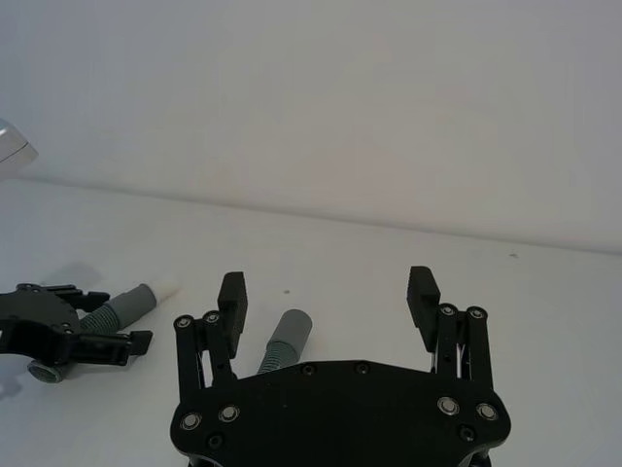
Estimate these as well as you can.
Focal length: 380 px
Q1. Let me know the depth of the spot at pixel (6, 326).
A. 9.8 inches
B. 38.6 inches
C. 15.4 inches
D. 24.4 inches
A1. A

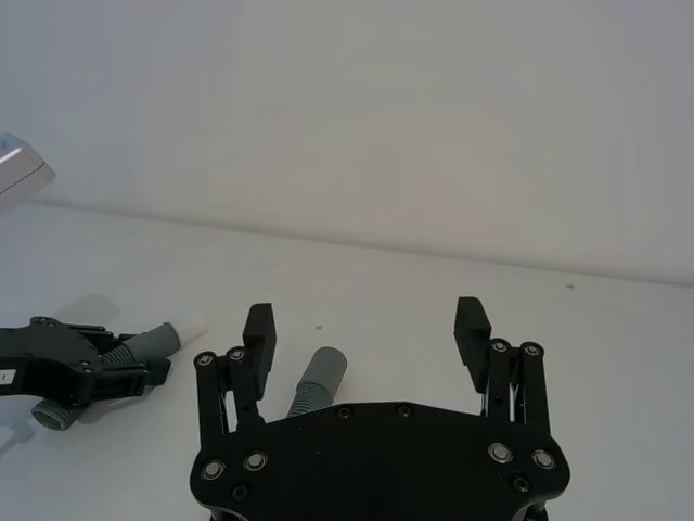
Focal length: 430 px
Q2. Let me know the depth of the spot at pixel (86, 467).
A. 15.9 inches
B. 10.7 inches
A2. B

